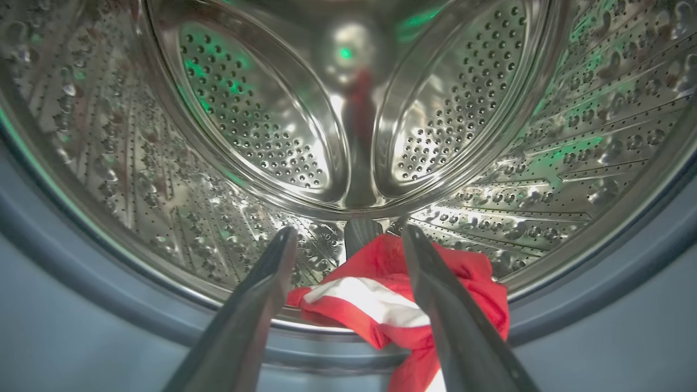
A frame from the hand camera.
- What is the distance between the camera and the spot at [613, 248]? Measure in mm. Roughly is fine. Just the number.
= 119
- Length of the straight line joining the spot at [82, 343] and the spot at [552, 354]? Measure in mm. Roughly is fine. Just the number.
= 224
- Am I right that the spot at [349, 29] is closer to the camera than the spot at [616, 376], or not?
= nope
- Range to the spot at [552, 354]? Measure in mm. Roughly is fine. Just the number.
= 122
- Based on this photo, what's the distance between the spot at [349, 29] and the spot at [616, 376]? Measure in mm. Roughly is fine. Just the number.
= 372
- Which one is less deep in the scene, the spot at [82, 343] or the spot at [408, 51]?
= spot at [82, 343]
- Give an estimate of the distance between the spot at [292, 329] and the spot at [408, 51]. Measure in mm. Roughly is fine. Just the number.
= 336
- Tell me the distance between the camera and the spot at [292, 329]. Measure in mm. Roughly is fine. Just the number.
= 168
